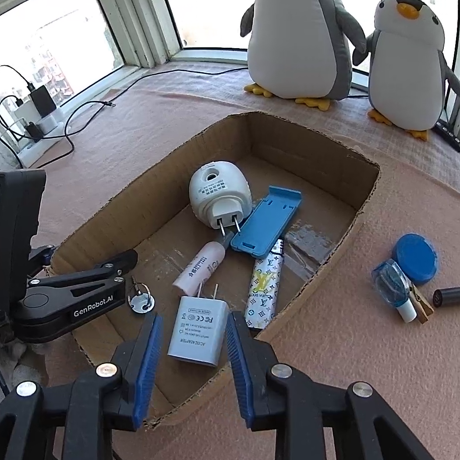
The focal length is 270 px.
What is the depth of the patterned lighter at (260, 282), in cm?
20.5
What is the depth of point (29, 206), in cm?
13.1
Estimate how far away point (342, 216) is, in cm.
22.9
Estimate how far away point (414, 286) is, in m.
0.171
